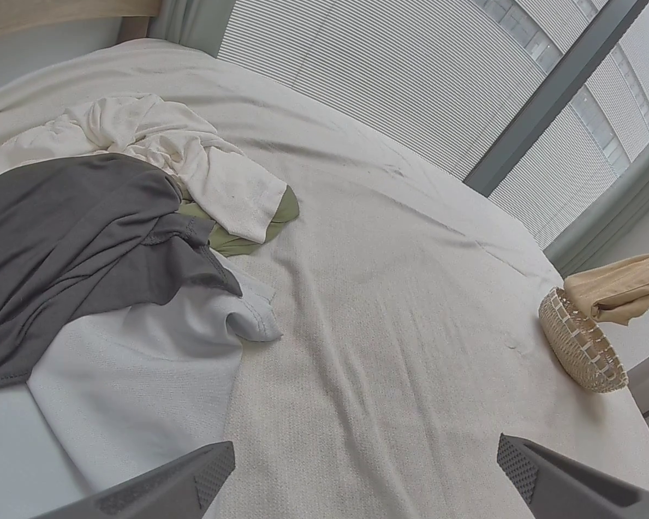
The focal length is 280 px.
The depth of point (384, 468) is 7.1 inches.
The depth of point (548, 197) is 52.0 inches.
The depth of point (172, 180) is 9.7 inches.
The depth of point (578, 166) is 46.7 inches.
The depth of point (535, 216) is 55.1 inches.
